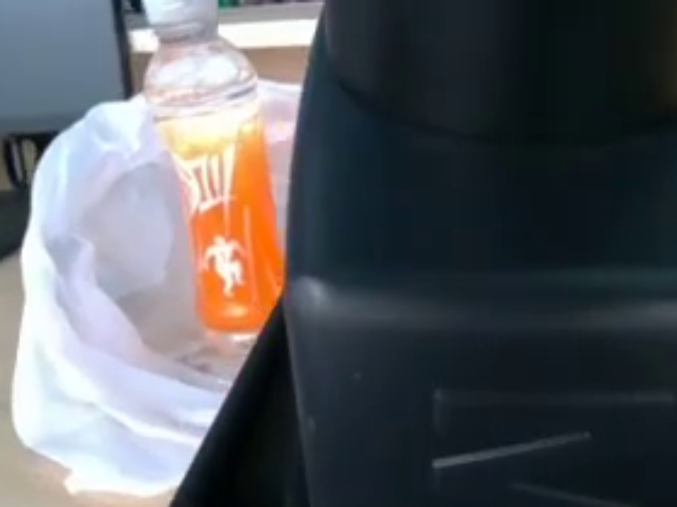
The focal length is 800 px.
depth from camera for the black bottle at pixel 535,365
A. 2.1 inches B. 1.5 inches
A.
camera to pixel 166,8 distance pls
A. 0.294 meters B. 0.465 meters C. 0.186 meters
B.
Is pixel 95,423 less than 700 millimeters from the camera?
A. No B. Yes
B.
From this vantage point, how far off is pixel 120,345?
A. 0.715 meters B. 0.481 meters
B.
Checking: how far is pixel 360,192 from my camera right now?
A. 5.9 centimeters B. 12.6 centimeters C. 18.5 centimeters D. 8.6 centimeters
A.
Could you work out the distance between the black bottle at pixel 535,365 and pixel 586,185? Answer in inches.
0.6 inches
